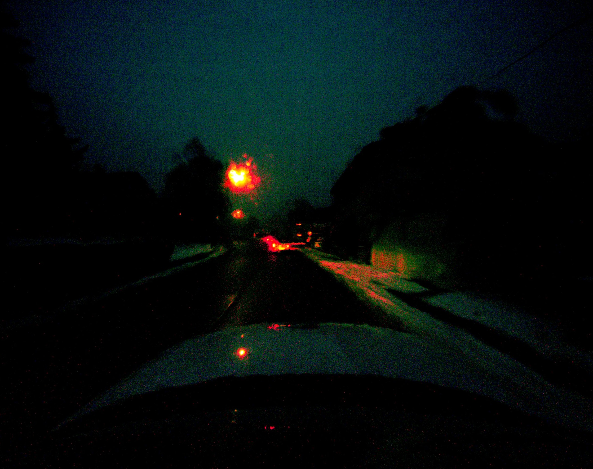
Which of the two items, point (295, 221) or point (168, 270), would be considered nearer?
point (168, 270)

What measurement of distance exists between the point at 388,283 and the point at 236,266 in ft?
25.2

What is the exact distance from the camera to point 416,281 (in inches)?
275

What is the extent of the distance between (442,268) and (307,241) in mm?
23351

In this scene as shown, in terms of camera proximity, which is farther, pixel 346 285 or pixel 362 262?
pixel 362 262

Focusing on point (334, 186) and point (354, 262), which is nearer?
point (354, 262)

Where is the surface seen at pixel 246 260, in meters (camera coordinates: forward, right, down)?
(14.64, -3.19, 1.62)

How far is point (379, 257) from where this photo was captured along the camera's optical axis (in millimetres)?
10664

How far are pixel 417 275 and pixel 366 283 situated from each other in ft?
6.71

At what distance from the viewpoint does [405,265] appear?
8383 mm

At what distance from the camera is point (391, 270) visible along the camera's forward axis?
897 cm

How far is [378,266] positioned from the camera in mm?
10426

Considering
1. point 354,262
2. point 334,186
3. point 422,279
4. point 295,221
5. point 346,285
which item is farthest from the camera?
point 295,221

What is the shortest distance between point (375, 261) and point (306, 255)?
6844 mm

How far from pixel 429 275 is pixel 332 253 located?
10.7 m

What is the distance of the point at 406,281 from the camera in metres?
7.06

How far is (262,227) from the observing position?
73.2 metres

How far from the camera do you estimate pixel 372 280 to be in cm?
770

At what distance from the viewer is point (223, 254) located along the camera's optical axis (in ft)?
61.4

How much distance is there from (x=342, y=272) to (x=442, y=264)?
3.53 metres

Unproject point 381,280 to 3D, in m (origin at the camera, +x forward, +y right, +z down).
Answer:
(7.61, 2.82, 1.50)

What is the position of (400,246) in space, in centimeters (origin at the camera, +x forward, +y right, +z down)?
(860, 393, 44)

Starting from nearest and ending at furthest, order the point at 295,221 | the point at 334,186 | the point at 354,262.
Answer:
the point at 354,262
the point at 334,186
the point at 295,221
